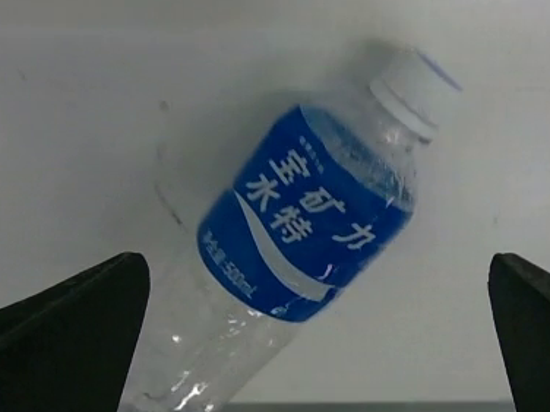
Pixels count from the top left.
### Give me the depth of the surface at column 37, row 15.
From where the picture was taken, the surface at column 37, row 15 is about 24.6 centimetres away.

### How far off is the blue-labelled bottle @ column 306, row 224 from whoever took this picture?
The scene depth at the blue-labelled bottle @ column 306, row 224 is 20.6 centimetres.

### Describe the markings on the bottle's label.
The label is blue with large white Chinese characters and a curved white wave-like stripe.

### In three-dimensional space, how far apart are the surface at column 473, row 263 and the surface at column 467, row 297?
Straight-line distance, the surface at column 473, row 263 to the surface at column 467, row 297: 1.9 centimetres.

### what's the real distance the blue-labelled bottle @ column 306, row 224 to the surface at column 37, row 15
The Euclidean distance from the blue-labelled bottle @ column 306, row 224 to the surface at column 37, row 15 measures 14.5 centimetres.

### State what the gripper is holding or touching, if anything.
The gripper does not appear to be holding anything, as its two dark fingers are spread apart with visible gaps between them and the bottle.

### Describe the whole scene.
A clear plastic bottle with a white cap and a blue label lies diagonally on a plain, pale grey surface. Two dark gripper fingers reach in from the left and right edges. The lighting is dim and the image is slightly blurry.

